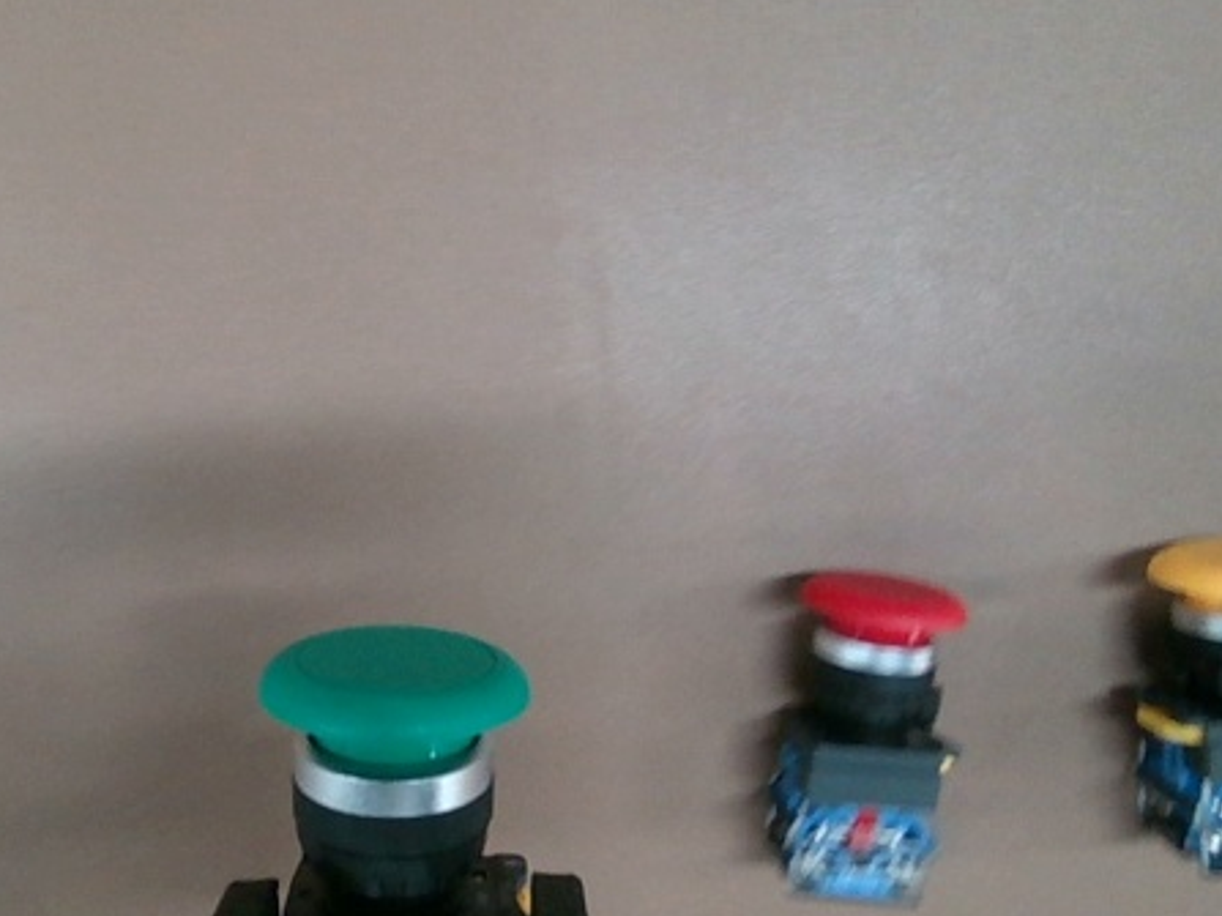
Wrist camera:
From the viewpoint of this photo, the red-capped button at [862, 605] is 0.247 meters away.
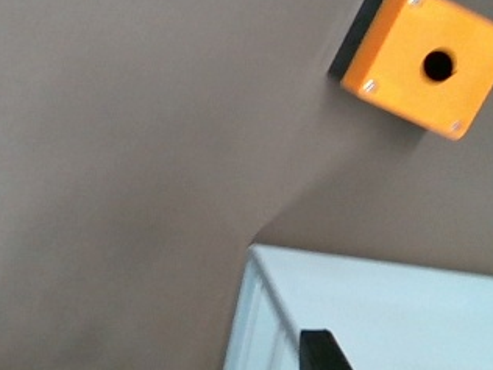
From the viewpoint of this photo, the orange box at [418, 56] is 0.366 meters away.
